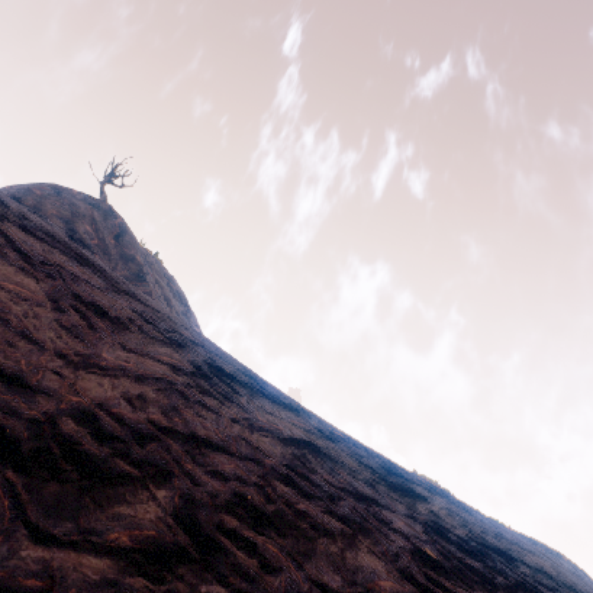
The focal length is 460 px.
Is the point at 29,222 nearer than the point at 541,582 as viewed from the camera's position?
No

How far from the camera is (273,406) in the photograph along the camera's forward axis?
31.5 feet

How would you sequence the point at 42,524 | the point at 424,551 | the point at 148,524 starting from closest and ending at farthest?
the point at 42,524
the point at 148,524
the point at 424,551

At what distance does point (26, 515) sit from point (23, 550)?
16.1 inches

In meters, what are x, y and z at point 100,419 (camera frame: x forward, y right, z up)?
(5.80, -2.61, -1.65)

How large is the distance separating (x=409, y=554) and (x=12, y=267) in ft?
27.2

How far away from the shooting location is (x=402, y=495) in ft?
29.0

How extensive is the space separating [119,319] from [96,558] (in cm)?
582

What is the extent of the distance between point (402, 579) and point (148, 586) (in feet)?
11.4

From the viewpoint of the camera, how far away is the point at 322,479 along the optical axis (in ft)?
24.6

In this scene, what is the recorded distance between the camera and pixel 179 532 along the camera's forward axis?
468 cm

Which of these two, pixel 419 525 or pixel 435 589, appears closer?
pixel 435 589

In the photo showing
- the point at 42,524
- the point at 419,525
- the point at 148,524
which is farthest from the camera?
the point at 419,525

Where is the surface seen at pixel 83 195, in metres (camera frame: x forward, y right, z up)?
(24.68, -11.94, 5.61)

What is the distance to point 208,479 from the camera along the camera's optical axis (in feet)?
19.1

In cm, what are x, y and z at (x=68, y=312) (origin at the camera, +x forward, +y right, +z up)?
(802, -420, -31)

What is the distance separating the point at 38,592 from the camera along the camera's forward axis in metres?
3.23

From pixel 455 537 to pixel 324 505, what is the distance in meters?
2.93

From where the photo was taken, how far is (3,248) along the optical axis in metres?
8.66

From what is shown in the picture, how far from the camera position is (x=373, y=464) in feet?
31.9

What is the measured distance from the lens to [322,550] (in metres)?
5.64

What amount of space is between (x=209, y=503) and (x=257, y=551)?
786mm
